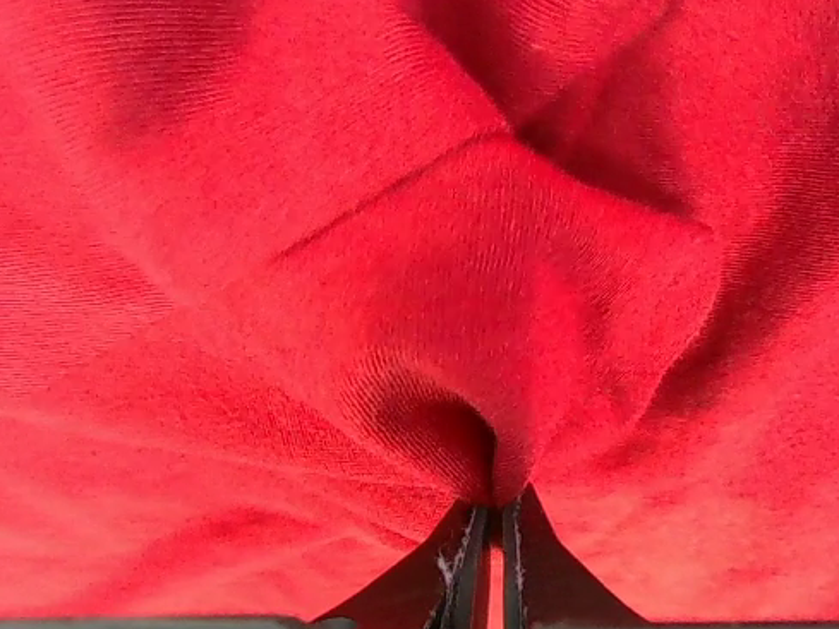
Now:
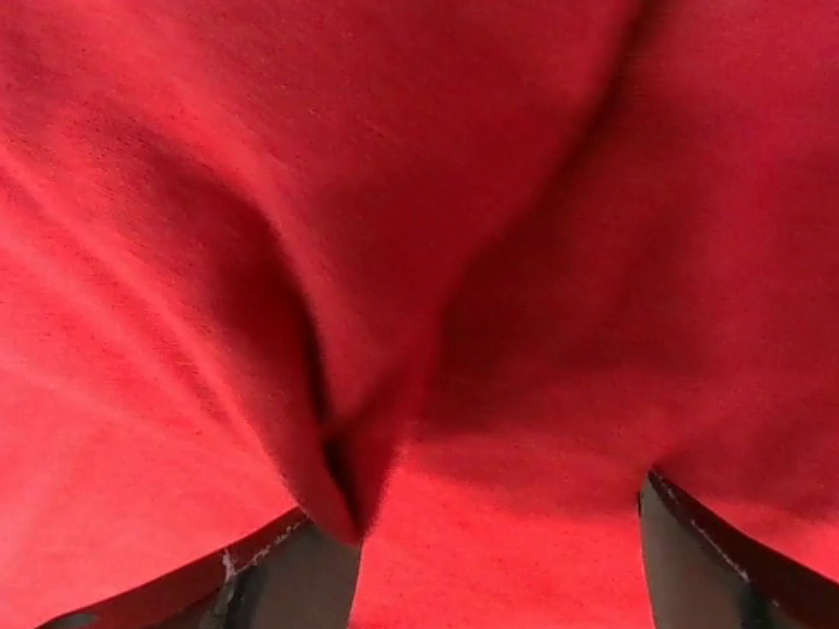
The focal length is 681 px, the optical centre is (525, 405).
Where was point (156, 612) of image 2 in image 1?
on the gripper
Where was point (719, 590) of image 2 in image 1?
on the gripper
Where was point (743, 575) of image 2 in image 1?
on the gripper
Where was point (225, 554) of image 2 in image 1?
on the gripper
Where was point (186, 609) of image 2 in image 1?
on the gripper
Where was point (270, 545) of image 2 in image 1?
on the gripper
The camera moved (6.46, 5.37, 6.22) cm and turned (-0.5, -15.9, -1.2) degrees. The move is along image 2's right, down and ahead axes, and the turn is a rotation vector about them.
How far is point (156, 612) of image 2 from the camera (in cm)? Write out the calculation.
In image 1: it moves with the camera, so can't triangulate
Estimated depth: about 7.8 cm
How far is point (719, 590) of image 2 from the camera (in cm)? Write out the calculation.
In image 1: it moves with the camera, so can't triangulate
Estimated depth: about 9.2 cm
